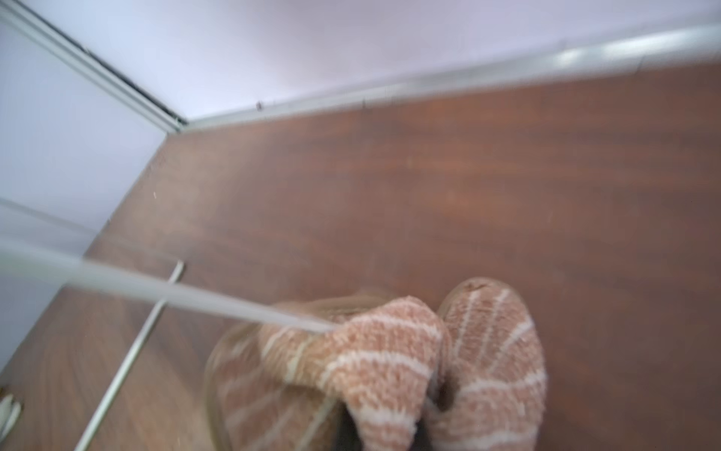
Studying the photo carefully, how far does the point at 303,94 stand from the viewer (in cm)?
33.8

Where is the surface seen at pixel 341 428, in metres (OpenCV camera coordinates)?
(-0.006, 0.048, 0.064)

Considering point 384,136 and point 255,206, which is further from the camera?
point 255,206

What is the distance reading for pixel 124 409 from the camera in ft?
0.74

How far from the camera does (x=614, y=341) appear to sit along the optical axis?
10.6cm

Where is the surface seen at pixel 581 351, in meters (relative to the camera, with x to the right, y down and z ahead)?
(0.095, 0.051, 0.109)

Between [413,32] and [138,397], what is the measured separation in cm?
38.6

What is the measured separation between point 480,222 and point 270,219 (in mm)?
190

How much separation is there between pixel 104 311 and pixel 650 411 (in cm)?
49.3

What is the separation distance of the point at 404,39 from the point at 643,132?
18.3cm

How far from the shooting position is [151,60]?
0.41 metres

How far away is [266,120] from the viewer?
359 millimetres

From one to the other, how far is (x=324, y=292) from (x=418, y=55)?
0.21 metres

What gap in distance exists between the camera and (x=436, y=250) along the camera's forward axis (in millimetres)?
159

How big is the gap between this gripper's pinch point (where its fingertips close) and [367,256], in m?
0.09

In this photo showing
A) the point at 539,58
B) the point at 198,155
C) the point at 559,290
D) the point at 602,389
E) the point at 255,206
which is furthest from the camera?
the point at 198,155

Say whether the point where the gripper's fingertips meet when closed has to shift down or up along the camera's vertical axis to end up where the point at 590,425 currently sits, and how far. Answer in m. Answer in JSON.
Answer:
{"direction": "down", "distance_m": 0.023}

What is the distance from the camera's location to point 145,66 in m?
0.44

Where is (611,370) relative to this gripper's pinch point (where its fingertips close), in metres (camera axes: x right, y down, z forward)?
(0.100, 0.005, 0.008)

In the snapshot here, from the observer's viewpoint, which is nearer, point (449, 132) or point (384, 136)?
point (449, 132)

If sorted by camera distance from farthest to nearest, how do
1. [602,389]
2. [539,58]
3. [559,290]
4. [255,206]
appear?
1. [255,206]
2. [539,58]
3. [559,290]
4. [602,389]

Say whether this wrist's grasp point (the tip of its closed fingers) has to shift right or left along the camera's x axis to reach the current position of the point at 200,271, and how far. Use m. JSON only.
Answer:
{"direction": "left", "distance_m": 0.171}

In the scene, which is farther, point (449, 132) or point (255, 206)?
point (255, 206)

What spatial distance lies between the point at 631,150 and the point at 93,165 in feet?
2.67

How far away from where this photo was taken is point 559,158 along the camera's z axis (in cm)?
15.0

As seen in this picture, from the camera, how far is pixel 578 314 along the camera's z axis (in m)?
0.12

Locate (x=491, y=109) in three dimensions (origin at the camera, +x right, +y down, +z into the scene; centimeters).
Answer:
(9.6, -8.1, 18.9)
